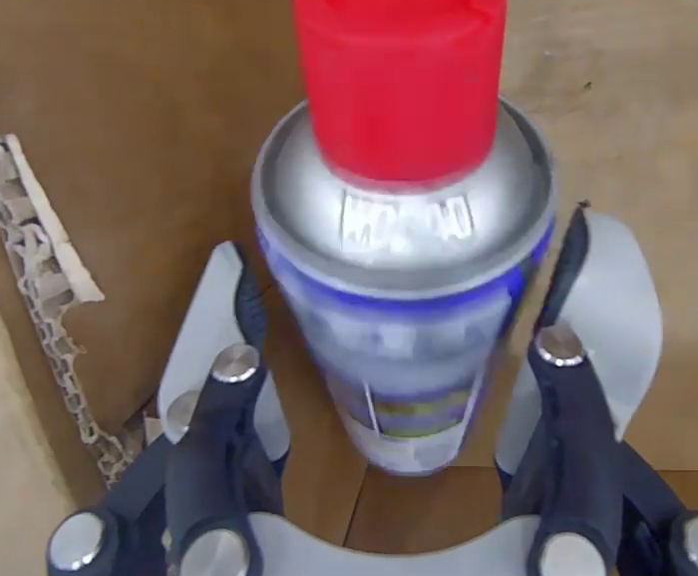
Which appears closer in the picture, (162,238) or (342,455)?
(162,238)

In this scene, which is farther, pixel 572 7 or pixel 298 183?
pixel 572 7

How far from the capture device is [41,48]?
88mm

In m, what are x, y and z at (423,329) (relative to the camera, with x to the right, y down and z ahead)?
(0.013, 0.008, 0.090)

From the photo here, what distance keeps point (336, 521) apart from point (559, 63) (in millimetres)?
228

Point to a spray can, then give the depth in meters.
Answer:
(403, 289), 0.082 meters

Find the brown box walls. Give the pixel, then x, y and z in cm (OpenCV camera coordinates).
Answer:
(691,130), at (13.9, -6.4, 17.1)

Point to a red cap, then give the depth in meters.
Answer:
(399, 50), 0.059 meters

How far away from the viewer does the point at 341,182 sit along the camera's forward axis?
83mm

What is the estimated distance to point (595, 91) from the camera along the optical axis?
17.6 centimetres

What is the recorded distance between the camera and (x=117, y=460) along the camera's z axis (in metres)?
0.111

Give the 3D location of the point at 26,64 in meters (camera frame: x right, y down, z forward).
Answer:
(-0.058, -0.040, 0.086)

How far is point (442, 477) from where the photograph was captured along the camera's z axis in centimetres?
27.1

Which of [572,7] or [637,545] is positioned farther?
[572,7]

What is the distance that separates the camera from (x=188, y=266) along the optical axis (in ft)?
0.427

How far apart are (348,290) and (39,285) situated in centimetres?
5.6

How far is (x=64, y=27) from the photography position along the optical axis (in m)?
0.093

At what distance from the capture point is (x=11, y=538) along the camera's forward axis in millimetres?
112

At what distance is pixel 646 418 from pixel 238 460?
0.752 feet
